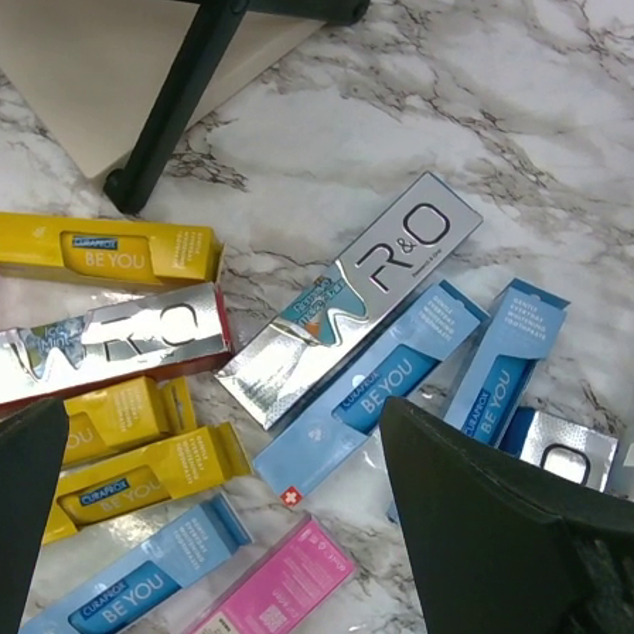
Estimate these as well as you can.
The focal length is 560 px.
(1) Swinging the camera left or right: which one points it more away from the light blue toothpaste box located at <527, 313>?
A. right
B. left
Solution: B.
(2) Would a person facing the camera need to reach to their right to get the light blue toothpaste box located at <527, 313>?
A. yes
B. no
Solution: B.
